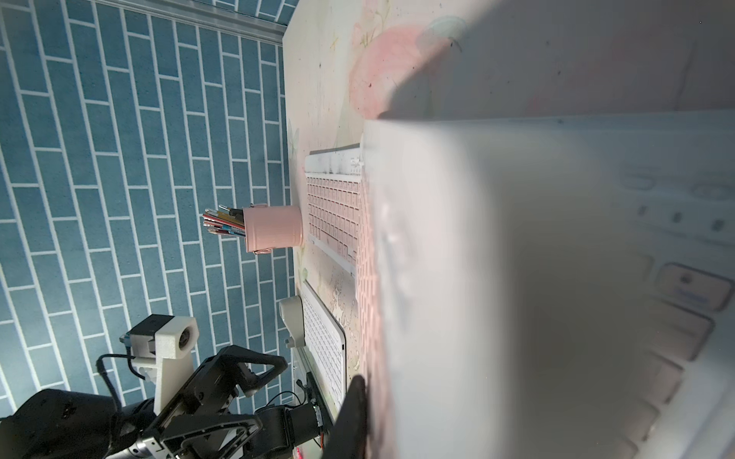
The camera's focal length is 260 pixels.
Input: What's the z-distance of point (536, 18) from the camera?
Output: The estimated depth of point (536, 18) from the camera is 0.122 metres.
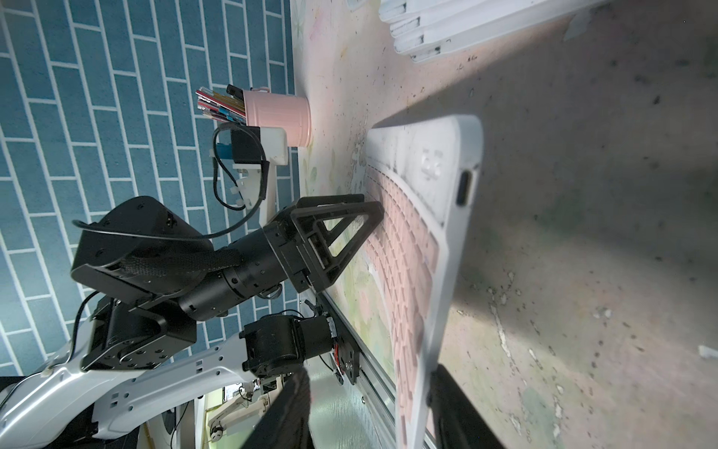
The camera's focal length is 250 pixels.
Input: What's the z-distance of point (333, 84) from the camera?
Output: The estimated depth of point (333, 84) from the camera is 0.362 metres.
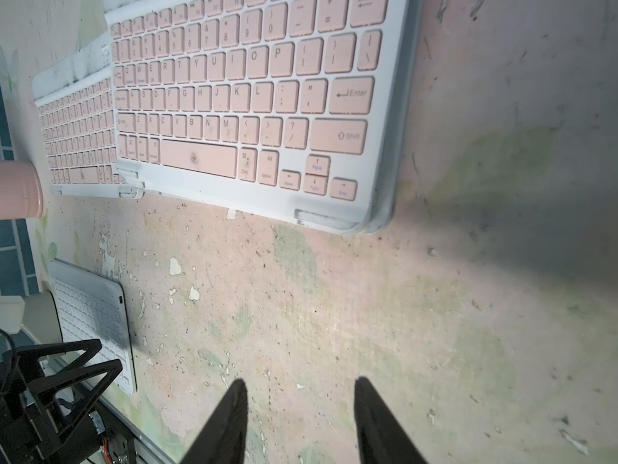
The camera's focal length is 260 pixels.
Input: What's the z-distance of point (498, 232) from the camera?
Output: The estimated depth of point (498, 232) from the camera is 0.128 metres.
